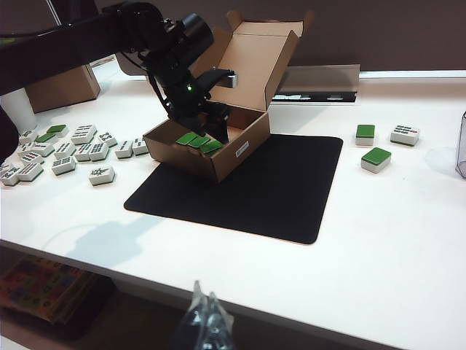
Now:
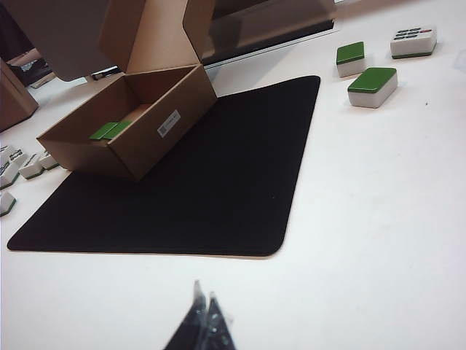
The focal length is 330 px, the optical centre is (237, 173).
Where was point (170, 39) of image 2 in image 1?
[244, 85]
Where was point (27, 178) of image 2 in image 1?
[118, 158]
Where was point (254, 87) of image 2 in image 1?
[296, 133]
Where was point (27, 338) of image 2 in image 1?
[162, 263]
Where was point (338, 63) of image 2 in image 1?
[357, 137]
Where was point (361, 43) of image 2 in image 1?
[373, 126]
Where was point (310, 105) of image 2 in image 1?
[335, 159]
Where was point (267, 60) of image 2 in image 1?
[305, 113]
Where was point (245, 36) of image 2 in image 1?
[288, 84]
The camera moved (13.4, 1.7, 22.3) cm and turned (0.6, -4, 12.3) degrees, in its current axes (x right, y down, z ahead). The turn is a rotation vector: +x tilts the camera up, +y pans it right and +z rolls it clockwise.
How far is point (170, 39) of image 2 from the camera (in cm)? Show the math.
In image 1: (244, 85)
Lens distortion: small
With the camera's turn undone = (244, 85) rotated by (-0.6, 4, -12.3) degrees = (248, 87)
Shift in x = 248 - 170 = 78 px
Pixels from centre = 248 - 237 = 11 px
Depth = (focal length · move right - pixels from centre · move ahead) / shift = (330 · 13.4 - 11 · 22.3) / 78 = (4422 - 245.3) / 78 = 4176.7 / 78 = 53.5 cm
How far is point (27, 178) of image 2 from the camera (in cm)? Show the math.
In image 1: (118, 158)
Lens distortion: small
With the camera's turn undone = (118, 158) rotated by (-0.6, 4, -12.3) degrees = (143, 184)
Shift in x = 143 - 27 = 116 px
Pixels from centre = 143 - 237 = -94 px
Depth = (focal length · move right - pixels from centre · move ahead) / shift = (330 · 13.4 - (-94) · 22.3) / 116 = (4422 - (-2096.2)) / 116 = 6518.2 / 116 = 56.2 cm
